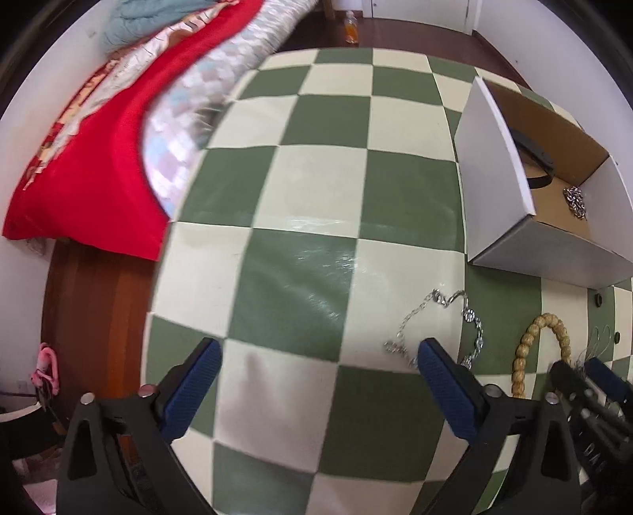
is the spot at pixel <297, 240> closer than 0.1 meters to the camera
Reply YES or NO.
NO
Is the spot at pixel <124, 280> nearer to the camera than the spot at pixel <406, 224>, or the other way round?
spot at pixel <406, 224>
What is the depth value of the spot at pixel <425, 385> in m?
0.127
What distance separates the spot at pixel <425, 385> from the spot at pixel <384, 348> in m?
0.037
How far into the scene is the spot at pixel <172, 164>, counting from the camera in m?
0.230
